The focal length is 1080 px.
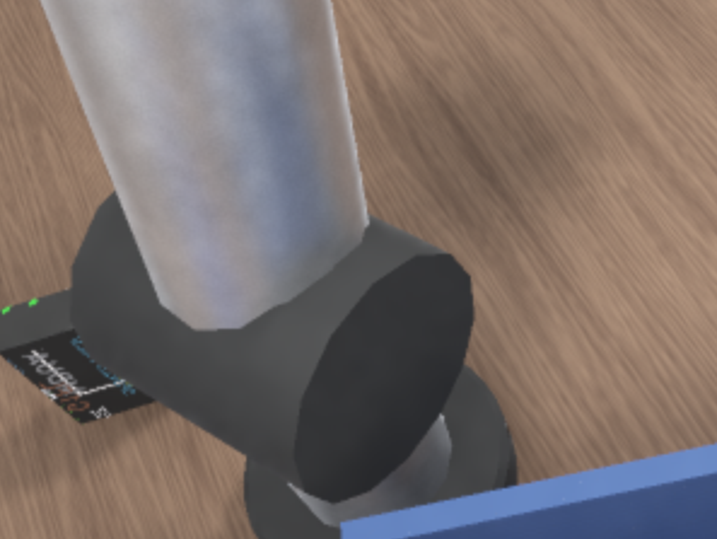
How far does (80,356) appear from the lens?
0.613 metres

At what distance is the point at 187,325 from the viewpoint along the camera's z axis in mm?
408

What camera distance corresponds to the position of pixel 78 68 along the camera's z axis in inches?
13.40

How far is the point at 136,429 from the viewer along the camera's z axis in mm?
654

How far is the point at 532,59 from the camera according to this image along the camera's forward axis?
0.734 m

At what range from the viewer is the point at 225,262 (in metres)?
0.374
